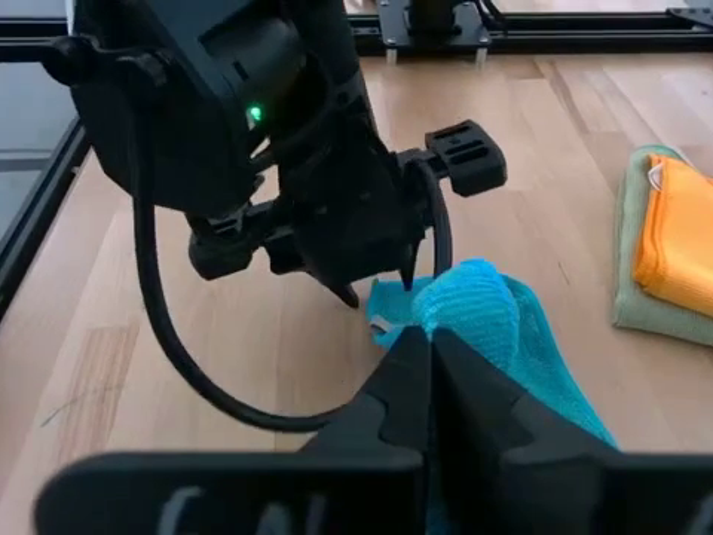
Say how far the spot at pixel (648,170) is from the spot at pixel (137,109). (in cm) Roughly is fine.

It comes to 38 cm.

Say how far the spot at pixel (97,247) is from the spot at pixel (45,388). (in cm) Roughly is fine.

It comes to 12 cm.

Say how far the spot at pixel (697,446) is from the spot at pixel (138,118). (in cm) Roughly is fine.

It comes to 33 cm.

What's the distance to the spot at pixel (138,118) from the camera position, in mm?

Looks like 168 mm.

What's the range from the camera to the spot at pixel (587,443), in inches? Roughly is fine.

Depth: 2 in.

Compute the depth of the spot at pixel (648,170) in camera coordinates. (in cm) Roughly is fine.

Looks like 38 cm.

